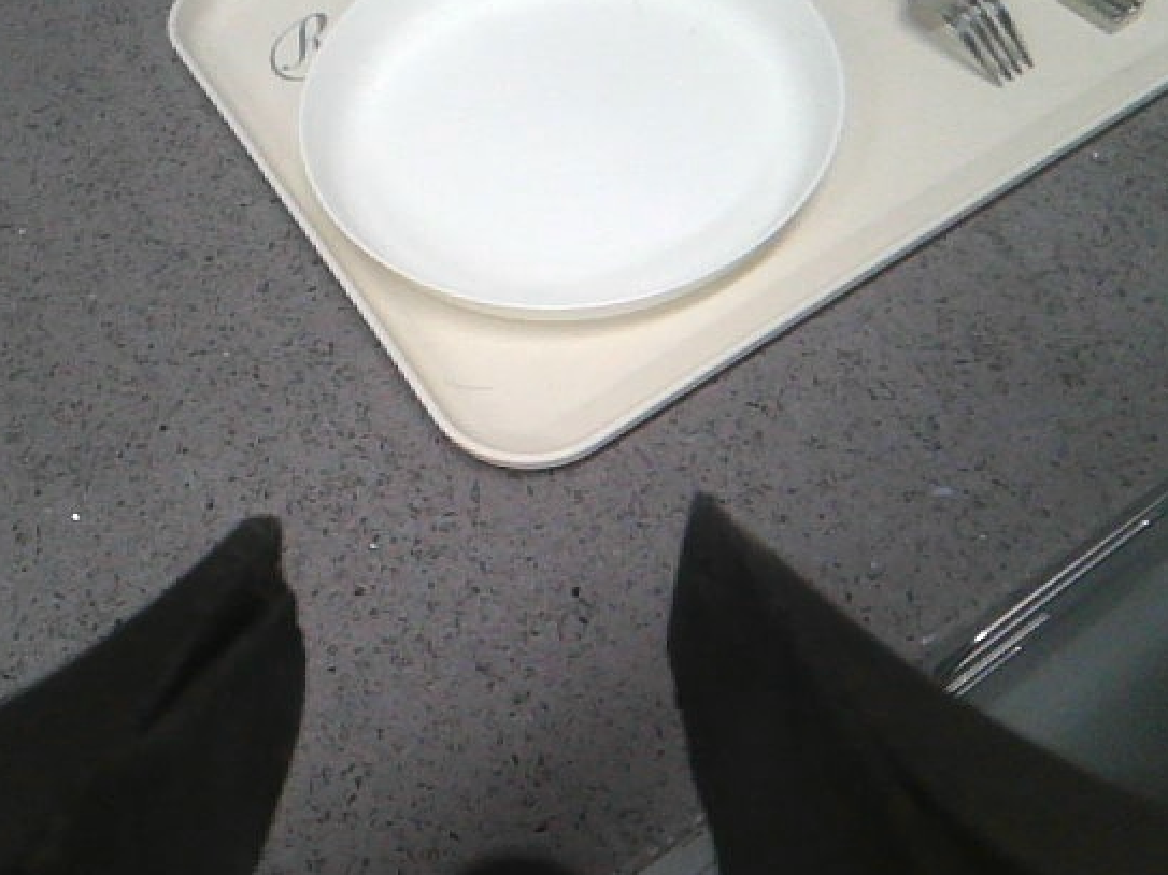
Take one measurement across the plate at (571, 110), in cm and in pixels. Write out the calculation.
Actual size ≈ 18.2 cm
Edge pixels: (302, 116), (842, 116)
Apparent size = 842 - 302 = 540 px
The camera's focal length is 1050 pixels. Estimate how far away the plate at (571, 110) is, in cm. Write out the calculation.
Depth = focal length * actual size / apparent size = 1050 * 18.2 / 540 = 35.4 cm
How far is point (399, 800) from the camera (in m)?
0.263
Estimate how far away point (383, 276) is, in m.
0.348
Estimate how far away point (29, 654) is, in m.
0.295
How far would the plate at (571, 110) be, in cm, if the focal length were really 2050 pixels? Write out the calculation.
Depth = focal length * actual size / apparent size = 2050 * 18.2 / 540 = 69.1 cm
